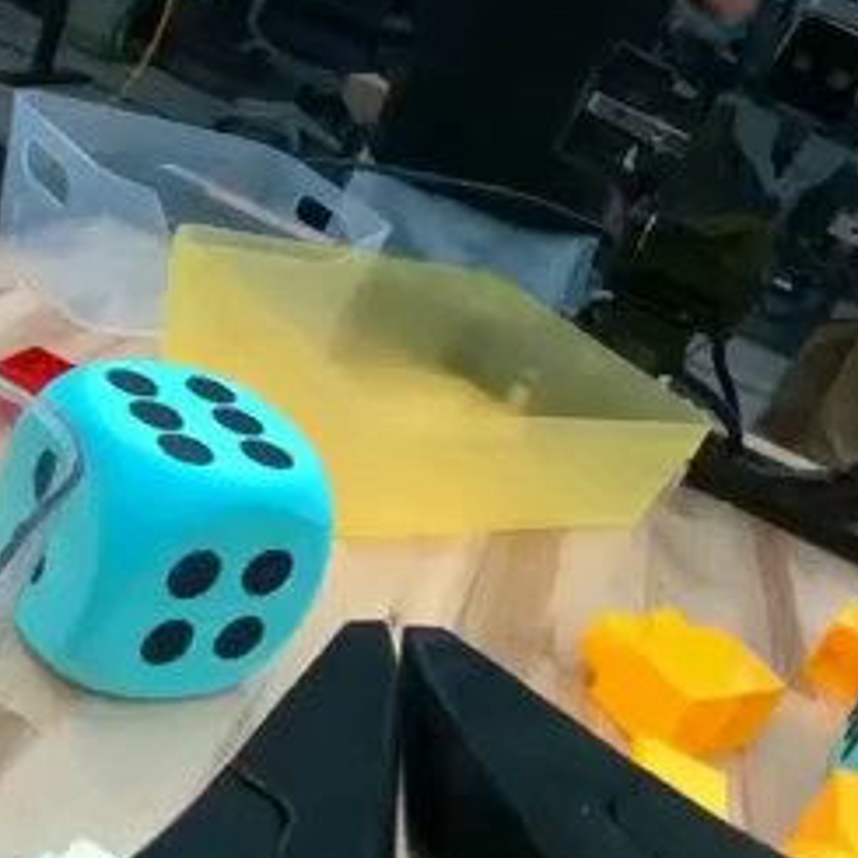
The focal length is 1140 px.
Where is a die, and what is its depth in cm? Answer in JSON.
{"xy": [190, 544], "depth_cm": 31.7}
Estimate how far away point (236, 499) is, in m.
0.319
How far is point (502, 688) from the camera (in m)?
0.088
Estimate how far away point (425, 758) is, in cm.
8.8
